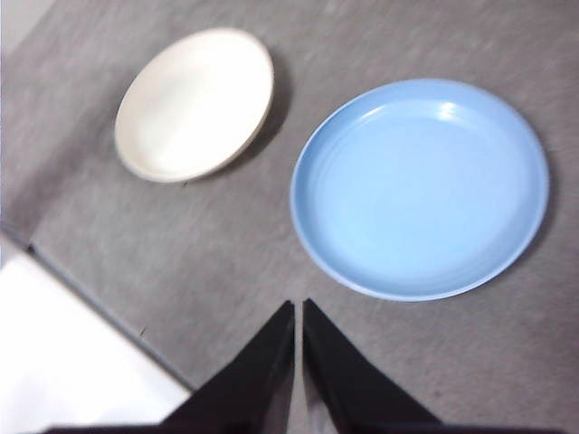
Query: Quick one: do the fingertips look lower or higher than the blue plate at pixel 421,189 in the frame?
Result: Lower
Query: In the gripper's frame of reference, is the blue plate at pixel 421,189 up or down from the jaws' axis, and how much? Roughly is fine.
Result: 34 mm down
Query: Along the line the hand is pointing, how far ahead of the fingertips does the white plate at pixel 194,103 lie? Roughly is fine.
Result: Around 395 mm
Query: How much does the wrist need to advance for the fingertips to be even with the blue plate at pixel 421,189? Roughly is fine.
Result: Around 231 mm
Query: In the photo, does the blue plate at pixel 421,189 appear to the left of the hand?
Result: No
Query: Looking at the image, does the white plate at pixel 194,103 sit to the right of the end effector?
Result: No
